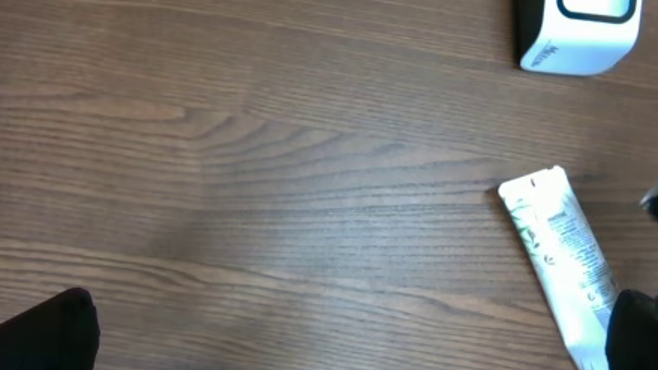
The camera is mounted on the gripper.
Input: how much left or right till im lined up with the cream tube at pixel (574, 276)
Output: 19.2 cm to the right
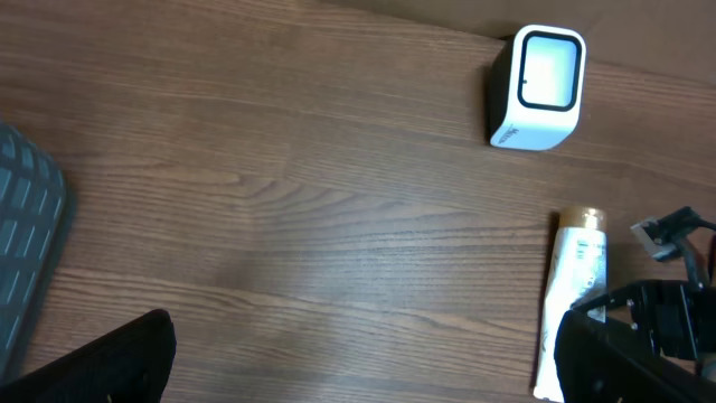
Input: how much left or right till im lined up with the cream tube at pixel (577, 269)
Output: 24.0 cm to the right
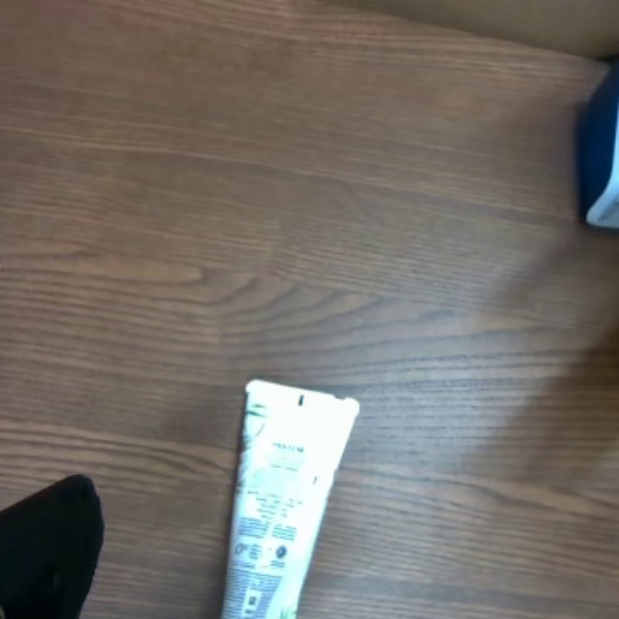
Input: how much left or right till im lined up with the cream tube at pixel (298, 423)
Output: 5.9 cm to the left
